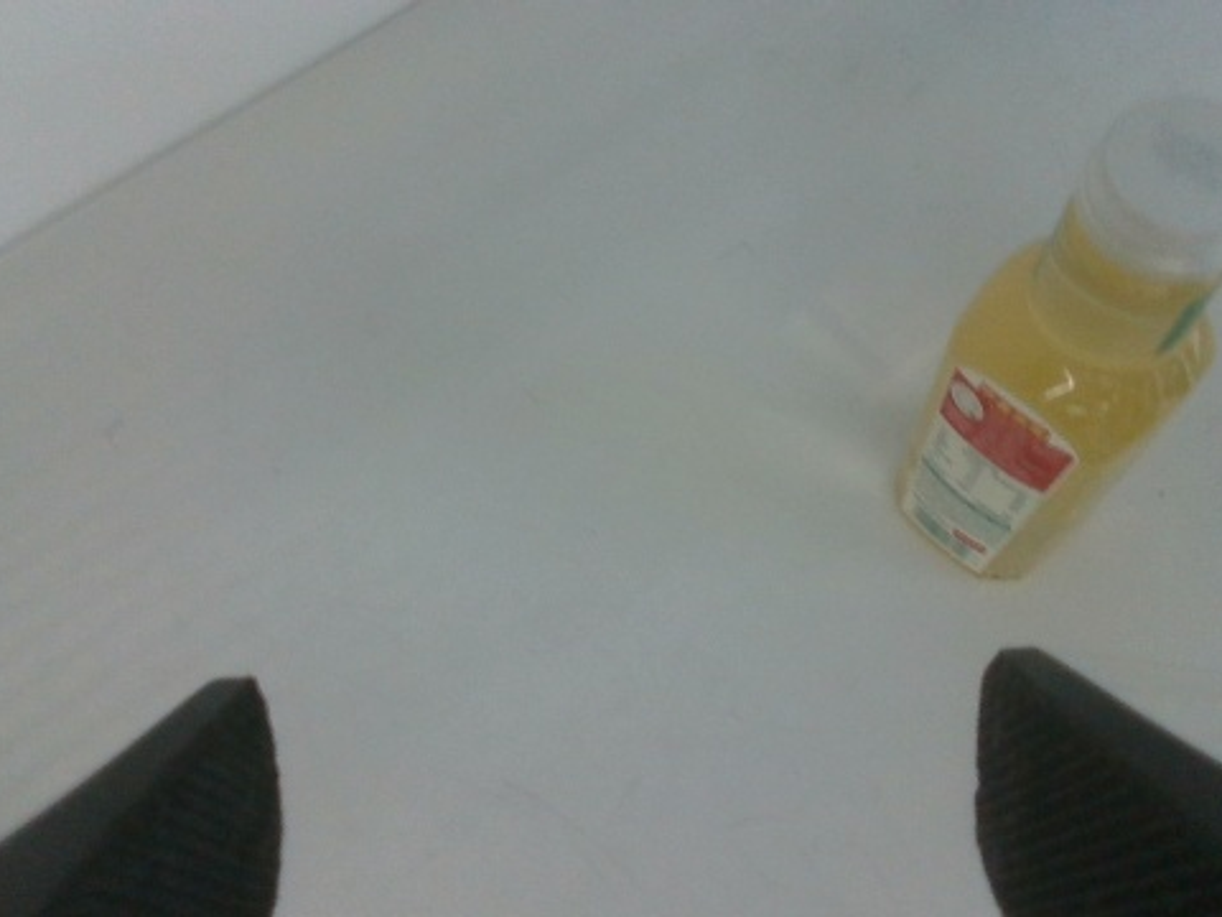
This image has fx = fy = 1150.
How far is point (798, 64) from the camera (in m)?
0.55
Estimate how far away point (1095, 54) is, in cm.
52.4
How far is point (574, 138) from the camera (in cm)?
54.2
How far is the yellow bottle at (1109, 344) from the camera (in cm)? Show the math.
True span ≈ 5.6 cm
Opposite edges: (1005, 261), (1180, 401)
Span in the image = √((1180 − 1005)² + (401 − 261)²) = 224 px
Distance = focal length × true span / span in the image = 1150 × 5.6 / 224 = 28.8 cm
